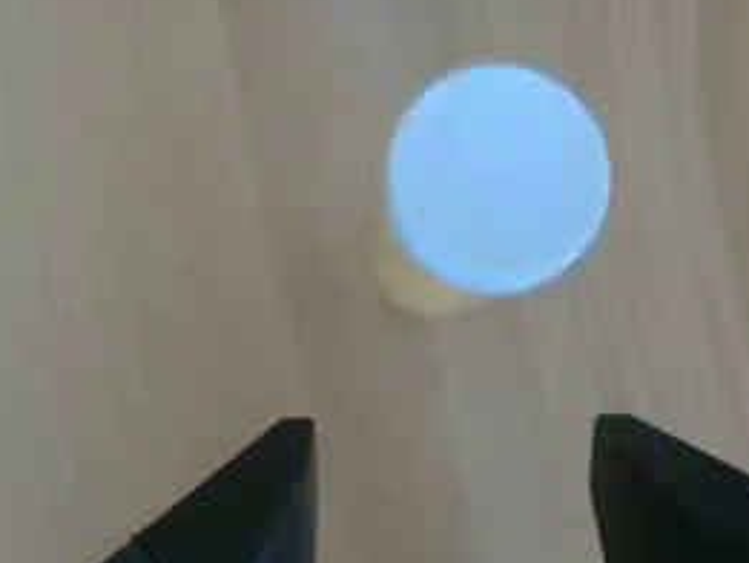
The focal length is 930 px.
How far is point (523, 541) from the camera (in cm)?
16.0
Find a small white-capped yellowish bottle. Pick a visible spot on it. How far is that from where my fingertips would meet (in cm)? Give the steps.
Where the fingertips would meet: at (467, 465), depth ≈ 10.9 cm
Small white-capped yellowish bottle: at (497, 182), depth ≈ 10.4 cm
Ahead = object depth - fingertip depth = 10.4 - 10.9 = -0.5 cm
Right of the fingertips ≈ 0.3 cm
Down from the fingertips ≈ -3.3 cm
Total distance = sqrt(ahead^2 + right^2 + down^2) = sqrt((-0.5)^2 + 0.3^2 + (-3.3)^2) = 3.4 cm
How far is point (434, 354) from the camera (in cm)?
16.2
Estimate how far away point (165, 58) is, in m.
0.16
